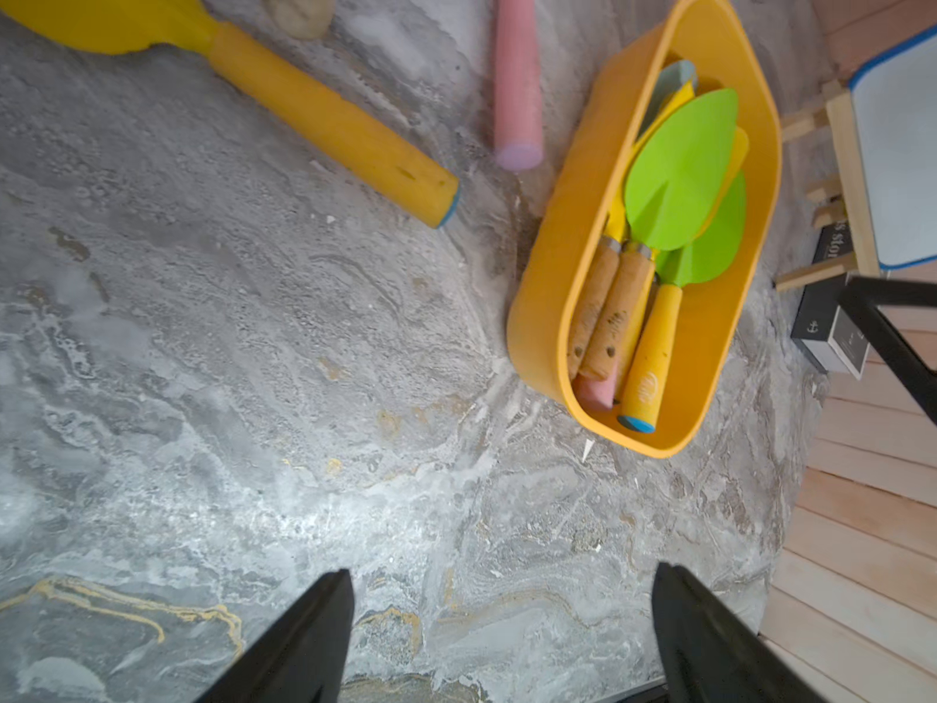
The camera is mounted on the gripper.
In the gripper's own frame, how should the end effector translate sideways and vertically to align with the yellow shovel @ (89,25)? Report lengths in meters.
Left: 0.132 m and up: 0.121 m

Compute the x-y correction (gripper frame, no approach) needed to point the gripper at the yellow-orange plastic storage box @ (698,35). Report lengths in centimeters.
Right: 11.7 cm and up: 14.4 cm

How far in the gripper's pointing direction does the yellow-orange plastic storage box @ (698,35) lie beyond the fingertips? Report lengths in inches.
9.0 in

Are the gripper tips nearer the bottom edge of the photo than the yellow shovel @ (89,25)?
Yes

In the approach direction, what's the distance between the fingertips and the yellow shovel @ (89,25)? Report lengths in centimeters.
9.5 cm

